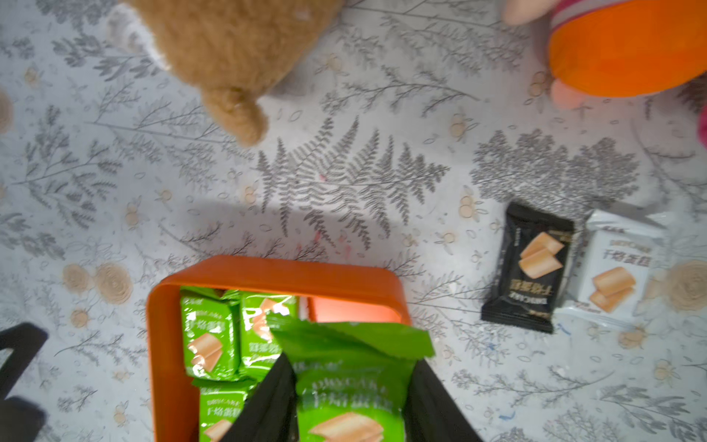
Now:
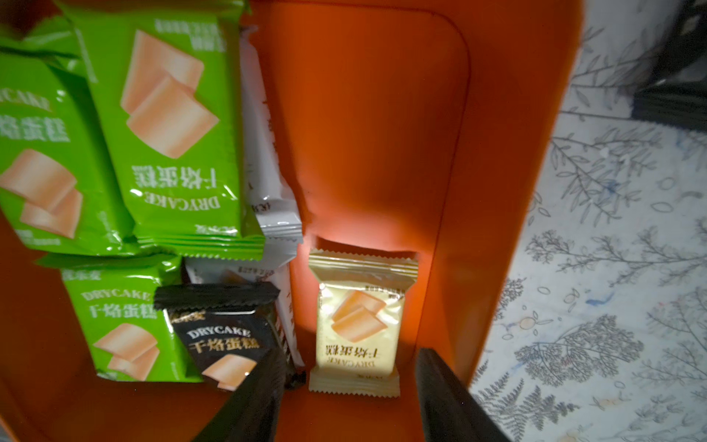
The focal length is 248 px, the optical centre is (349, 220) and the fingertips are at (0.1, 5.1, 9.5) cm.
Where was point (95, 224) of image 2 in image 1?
[223, 365]
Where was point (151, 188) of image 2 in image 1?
[255, 351]
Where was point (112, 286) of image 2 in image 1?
[222, 397]
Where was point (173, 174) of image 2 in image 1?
[266, 346]
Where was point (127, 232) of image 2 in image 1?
[236, 369]
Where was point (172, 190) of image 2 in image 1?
[264, 353]
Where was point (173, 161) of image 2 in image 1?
[267, 341]
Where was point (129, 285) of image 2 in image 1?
[230, 397]
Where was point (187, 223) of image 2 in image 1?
[265, 366]
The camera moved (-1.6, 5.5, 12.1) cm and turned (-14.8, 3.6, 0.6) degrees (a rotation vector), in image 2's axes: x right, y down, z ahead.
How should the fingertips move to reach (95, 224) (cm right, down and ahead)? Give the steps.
Match in image 1: (223, 365)
Lens distortion: small
Corrected for the turn = (223, 365) rotated by (14.8, -3.6, -0.6) degrees = (219, 293)
Shift in x = 219 − 95 = 124 px
Pixels from centre = 219 − 349 = -130 px
Depth = (focal length × move right − pixels from centre × move ahead) ÷ shift = (248 × (-1.6) − (-130) × 12.1) ÷ 124 = (-396.8 − (-1573)) ÷ 124 = 1176.2 ÷ 124 = 9.5 cm
Right of the camera = (x − centre x) × depth ÷ focal length = (95 − 349) × 9.5 ÷ 248 = -9.7 cm
Down from the camera = (y − centre y) × depth ÷ focal length = (224 − 220) × 9.5 ÷ 248 = 0.2 cm
Offset = (right, down, depth) − fingertips = (-9.7, 0.2, 9.5) − (0.1, 5.1, 9.5) = (-9.8, -4.9, 0.0) cm
Between the fingers? no
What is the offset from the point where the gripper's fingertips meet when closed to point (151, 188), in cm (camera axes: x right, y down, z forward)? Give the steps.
Match in image 1: (255, 351)
Lens distortion: small
Corrected for the turn = (255, 351) rotated by (14.8, -3.6, -0.6) degrees = (248, 281)
Shift in x = 248 − 151 = 97 px
Pixels from centre = 248 − 349 = -101 px
Depth = (focal length × move right − pixels from centre × move ahead) ÷ shift = (248 × (-1.6) − (-101) × 12.1) ÷ 97 = (-396.8 − (-1222.1)) ÷ 97 = 825.3 ÷ 97 = 8.5 cm
Right of the camera = (x − centre x) × depth ÷ focal length = (151 − 349) × 8.5 ÷ 248 = -6.8 cm
Down from the camera = (y − centre y) × depth ÷ focal length = (188 − 220) × 8.5 ÷ 248 = -1.1 cm
Offset = (right, down, depth) − fingertips = (-6.8, -1.1, 8.5) − (0.1, 5.1, 9.5) = (-6.9, -6.2, -1.0) cm
Between the fingers? no
